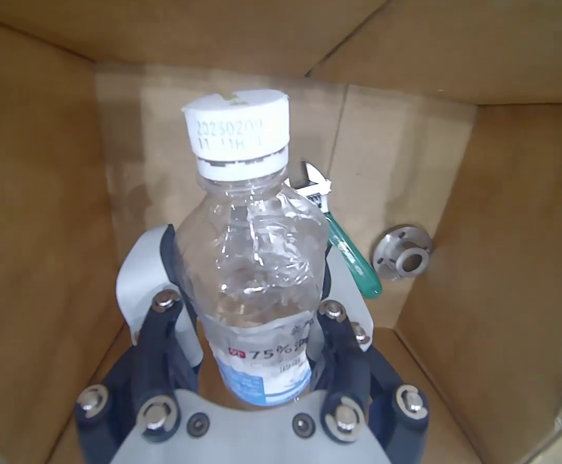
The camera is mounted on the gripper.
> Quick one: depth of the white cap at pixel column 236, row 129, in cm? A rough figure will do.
7
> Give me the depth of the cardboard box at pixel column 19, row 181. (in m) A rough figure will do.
0.11
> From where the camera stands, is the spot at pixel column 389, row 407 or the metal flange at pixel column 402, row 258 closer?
spot at pixel column 389, row 407
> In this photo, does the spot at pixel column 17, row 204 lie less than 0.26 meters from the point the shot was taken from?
Yes.
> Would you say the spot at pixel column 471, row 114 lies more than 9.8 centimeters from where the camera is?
Yes.
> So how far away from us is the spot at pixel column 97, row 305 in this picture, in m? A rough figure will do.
0.18
